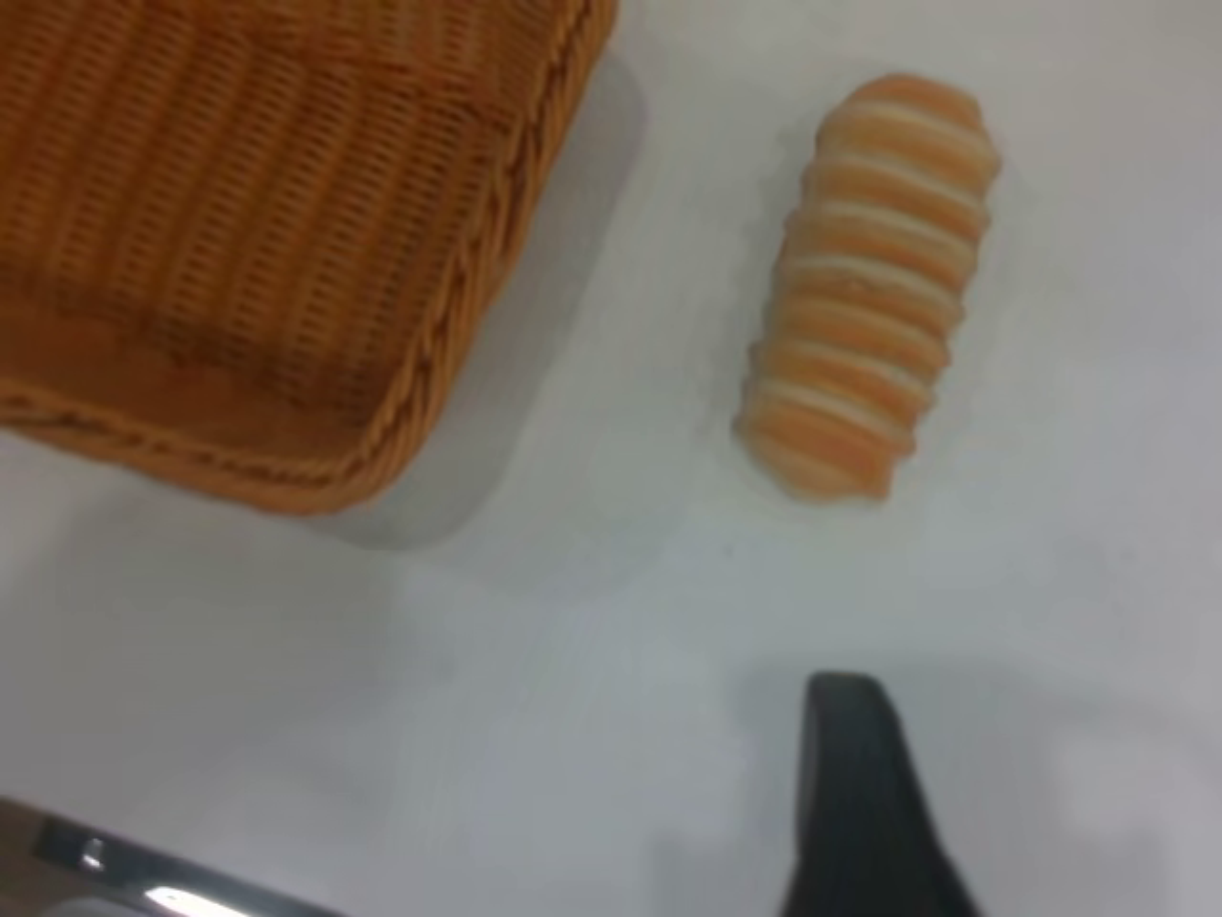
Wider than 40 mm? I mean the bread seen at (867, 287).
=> Yes.
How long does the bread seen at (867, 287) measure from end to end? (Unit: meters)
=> Around 0.148 m, longest side.
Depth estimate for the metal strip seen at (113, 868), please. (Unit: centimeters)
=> Roughly 39.1 cm from the viewpoint.
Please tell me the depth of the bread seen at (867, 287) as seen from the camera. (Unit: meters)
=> Its depth is about 0.371 m.
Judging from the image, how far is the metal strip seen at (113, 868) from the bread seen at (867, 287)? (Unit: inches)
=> My estimate is 12.3 in.
